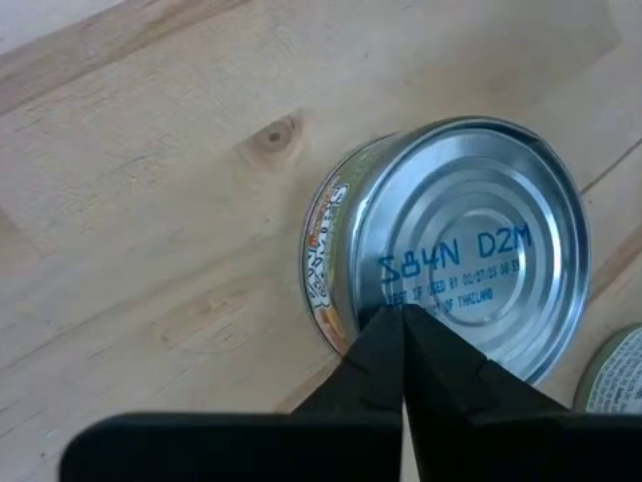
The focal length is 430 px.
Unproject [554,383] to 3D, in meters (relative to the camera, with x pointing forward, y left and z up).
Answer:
(0.173, -0.099, -0.060)

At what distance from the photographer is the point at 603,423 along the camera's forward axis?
0.033 metres

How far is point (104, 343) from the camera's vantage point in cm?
11.9

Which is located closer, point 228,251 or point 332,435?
point 332,435

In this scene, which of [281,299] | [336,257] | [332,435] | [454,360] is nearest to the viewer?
[332,435]

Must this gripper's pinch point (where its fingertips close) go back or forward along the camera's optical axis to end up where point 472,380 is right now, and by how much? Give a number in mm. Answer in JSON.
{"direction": "back", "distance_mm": 43}

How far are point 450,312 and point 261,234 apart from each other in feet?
0.191

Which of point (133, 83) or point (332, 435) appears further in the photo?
point (133, 83)

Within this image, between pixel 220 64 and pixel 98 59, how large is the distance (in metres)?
0.029

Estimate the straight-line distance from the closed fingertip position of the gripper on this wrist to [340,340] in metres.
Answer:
0.019

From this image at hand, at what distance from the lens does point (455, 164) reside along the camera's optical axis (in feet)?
0.360

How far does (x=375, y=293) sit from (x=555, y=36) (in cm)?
13.4

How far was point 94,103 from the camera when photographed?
11.4cm

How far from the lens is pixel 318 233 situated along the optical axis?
116mm

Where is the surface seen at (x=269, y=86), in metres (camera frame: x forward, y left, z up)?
(0.127, 0.015, 0.045)

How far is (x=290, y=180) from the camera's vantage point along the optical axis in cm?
13.1

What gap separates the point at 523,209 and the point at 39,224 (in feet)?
0.415

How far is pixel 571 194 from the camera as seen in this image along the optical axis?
0.122 metres

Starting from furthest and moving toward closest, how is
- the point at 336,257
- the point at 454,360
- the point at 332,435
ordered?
the point at 336,257 > the point at 454,360 > the point at 332,435

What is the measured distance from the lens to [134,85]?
11.6 centimetres

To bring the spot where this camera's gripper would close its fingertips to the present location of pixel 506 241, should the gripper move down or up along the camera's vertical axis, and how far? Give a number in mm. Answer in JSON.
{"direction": "up", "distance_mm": 20}

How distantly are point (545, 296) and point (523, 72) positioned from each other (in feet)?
0.290

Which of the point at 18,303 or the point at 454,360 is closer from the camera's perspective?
the point at 454,360

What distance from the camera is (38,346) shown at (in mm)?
114

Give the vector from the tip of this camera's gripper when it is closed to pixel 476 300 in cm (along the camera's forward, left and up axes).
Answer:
(0.7, -2.2, 0.4)

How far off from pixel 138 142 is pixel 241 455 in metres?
0.101

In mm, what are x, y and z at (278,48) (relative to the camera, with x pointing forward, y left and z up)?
(128, 12, 56)
